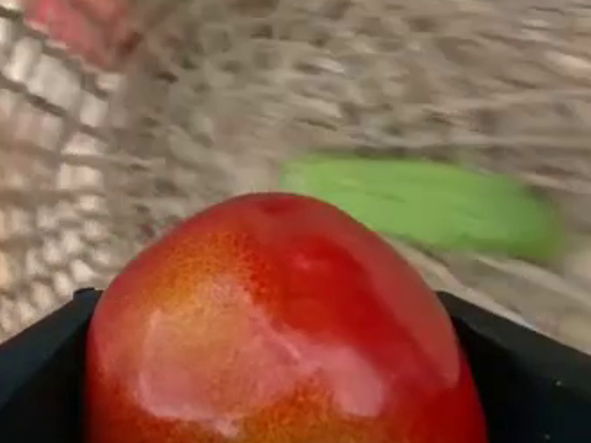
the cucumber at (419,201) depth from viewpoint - 0.270 metres.
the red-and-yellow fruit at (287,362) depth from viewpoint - 0.070 metres.
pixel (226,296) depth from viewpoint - 0.074 metres.
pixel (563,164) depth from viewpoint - 0.286 metres.
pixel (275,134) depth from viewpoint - 0.332 metres.
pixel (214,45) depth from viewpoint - 0.341 metres.
